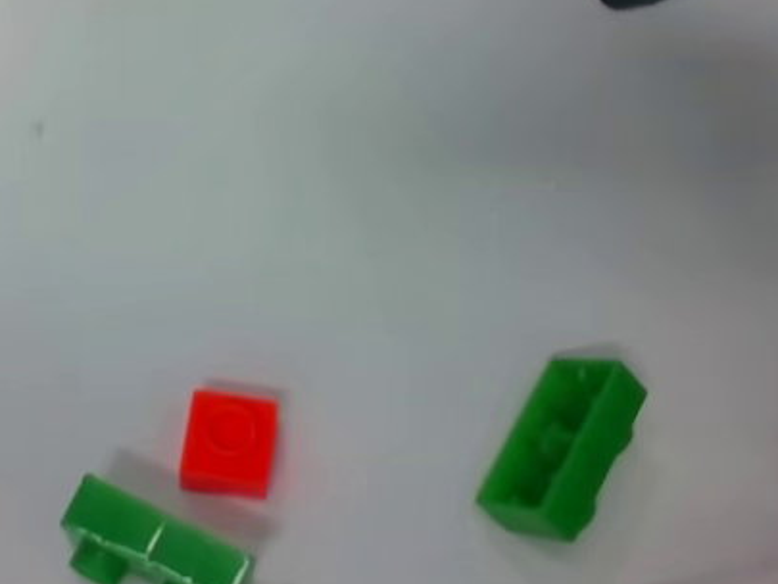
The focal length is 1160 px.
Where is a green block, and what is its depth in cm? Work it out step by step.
Position in the image: (540, 490)
Edge pixels: (521, 533), (608, 360)
Size in pixels = sqrt((608 - 521)^2 + (533 - 360)^2) = 194 px
Physical size ≈ 3.4 cm
Distance = focal length * physical size / size in pixels = 1160 * 3.4 / 194 = 20.3 cm
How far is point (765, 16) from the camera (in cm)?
25.3
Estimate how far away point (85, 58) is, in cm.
24.9
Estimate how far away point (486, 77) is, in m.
0.246
